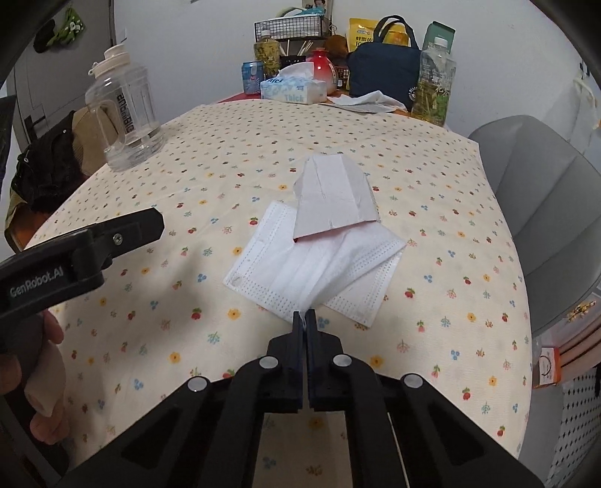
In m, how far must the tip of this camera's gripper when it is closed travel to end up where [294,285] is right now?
0.025

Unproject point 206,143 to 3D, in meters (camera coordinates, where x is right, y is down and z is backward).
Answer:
(-0.145, -0.175, -0.304)

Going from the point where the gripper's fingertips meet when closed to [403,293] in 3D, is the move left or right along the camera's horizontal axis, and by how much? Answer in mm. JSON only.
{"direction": "right", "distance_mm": 68}

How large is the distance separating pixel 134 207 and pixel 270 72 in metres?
0.659

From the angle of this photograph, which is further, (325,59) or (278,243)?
(325,59)

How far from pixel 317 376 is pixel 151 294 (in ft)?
0.440

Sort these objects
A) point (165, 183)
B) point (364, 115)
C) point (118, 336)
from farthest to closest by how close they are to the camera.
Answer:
point (364, 115)
point (165, 183)
point (118, 336)

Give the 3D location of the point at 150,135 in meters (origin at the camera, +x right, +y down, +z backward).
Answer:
(-0.251, -0.205, -0.286)

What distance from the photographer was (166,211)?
0.201 meters

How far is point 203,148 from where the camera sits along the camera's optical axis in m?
0.293

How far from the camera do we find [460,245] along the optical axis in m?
0.169

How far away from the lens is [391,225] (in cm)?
18.3

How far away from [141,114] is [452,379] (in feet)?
1.597

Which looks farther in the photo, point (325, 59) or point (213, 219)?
point (325, 59)

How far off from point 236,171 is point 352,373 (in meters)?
0.234

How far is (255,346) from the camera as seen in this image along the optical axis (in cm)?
12.2

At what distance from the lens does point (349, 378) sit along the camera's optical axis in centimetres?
6.8

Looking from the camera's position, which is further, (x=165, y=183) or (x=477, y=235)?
(x=165, y=183)

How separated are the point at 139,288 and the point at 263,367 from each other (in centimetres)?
13.2

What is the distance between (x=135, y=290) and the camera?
0.143 m

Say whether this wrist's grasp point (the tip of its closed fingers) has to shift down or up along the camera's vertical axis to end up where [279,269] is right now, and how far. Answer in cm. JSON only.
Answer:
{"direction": "up", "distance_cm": 2.9}

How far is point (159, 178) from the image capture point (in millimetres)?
246

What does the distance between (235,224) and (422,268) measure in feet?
0.496

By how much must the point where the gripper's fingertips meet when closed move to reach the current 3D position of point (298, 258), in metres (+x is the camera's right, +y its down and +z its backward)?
(-0.002, -0.036, -0.022)

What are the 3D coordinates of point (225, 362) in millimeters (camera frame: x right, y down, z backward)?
(-42, 59, -115)

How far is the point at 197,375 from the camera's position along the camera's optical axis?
0.109 metres

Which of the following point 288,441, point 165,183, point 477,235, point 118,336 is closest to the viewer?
point 288,441
